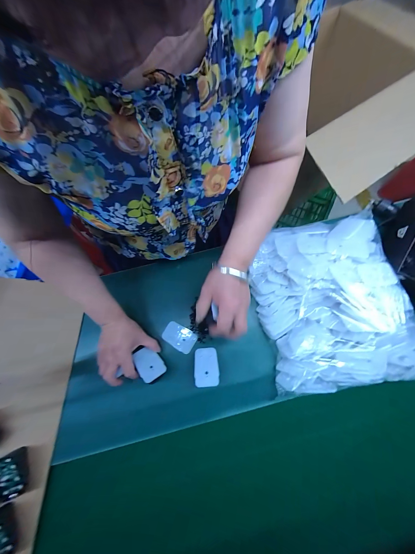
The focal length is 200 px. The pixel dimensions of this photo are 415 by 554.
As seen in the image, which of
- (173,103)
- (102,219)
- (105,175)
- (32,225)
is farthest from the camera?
(32,225)

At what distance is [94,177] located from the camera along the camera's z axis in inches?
8.09

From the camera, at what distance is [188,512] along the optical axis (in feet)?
1.17

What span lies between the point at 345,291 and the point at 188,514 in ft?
1.56

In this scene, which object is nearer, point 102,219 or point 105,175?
point 105,175

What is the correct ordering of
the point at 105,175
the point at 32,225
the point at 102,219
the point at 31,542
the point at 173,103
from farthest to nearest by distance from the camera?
1. the point at 31,542
2. the point at 32,225
3. the point at 102,219
4. the point at 105,175
5. the point at 173,103

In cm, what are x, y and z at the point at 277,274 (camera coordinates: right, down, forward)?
(14.9, -0.5, 43.8)

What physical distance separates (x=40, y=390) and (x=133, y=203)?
457mm

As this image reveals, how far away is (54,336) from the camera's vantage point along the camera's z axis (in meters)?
0.44

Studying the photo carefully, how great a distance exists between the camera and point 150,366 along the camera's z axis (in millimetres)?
392

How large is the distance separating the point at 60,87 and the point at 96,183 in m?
0.07

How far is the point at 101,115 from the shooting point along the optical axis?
0.556 ft

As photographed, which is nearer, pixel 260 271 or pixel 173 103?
pixel 173 103

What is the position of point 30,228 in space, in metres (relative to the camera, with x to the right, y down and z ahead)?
(-0.257, -0.069, 0.296)

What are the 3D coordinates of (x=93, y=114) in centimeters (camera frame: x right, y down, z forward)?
(-9.3, -13.3, 16.7)

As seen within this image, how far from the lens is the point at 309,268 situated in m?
0.40

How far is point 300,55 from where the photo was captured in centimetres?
19.9

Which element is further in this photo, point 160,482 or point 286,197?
point 160,482

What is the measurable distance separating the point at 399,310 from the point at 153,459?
0.51 meters

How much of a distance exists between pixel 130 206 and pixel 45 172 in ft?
0.27

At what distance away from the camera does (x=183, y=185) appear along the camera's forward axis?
0.816 feet

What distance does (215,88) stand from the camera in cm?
18.8

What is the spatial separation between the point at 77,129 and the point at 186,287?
13.64 inches
